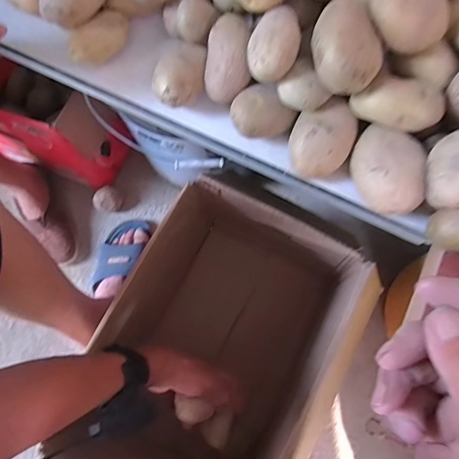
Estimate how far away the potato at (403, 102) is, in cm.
36.4
